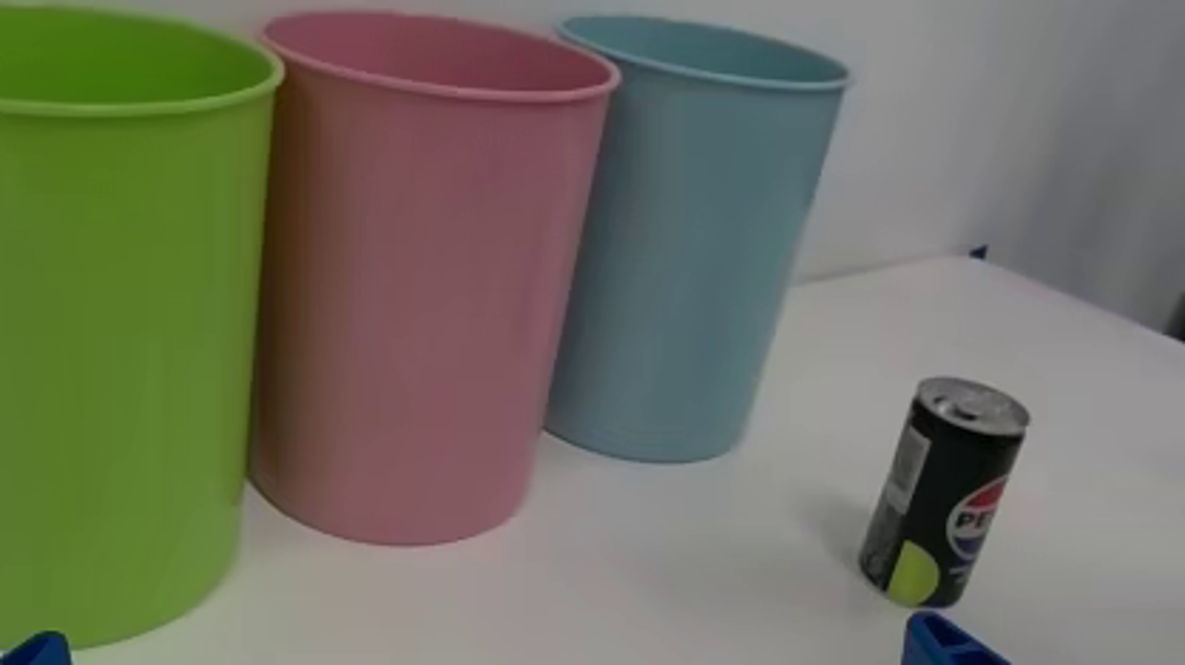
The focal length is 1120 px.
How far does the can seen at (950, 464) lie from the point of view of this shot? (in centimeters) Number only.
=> 50.7
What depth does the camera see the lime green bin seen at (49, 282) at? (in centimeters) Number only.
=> 37.3
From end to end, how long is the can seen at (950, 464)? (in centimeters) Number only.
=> 11.3
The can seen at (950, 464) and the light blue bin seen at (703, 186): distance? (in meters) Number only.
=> 0.180
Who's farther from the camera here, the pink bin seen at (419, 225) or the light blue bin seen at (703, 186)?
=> light blue bin
